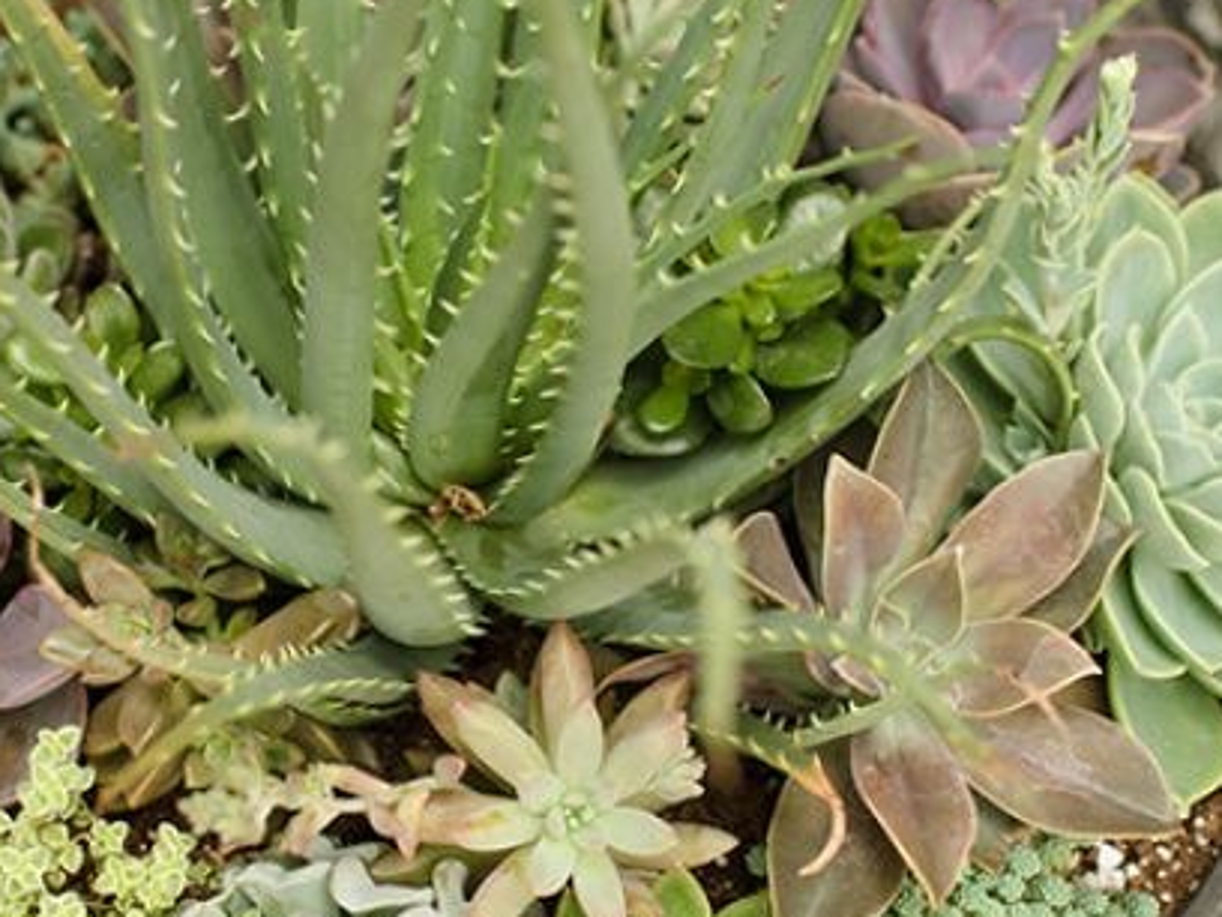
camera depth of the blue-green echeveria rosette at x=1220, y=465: 0.49 m
